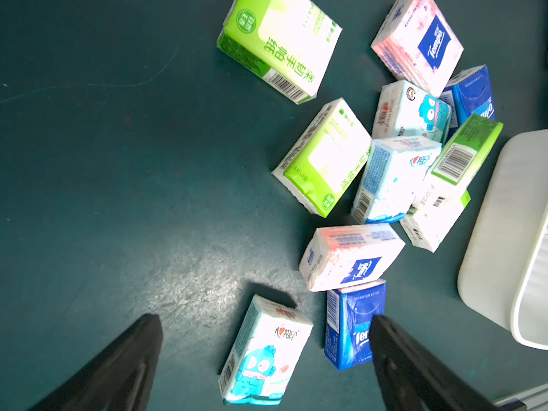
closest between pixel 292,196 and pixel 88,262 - Pixel 88,262.
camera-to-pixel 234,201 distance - 178 millimeters.
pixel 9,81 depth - 120 millimeters.
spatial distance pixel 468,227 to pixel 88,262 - 392 millimeters.
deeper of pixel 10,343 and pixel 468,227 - Pixel 468,227.
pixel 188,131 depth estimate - 158 millimeters.
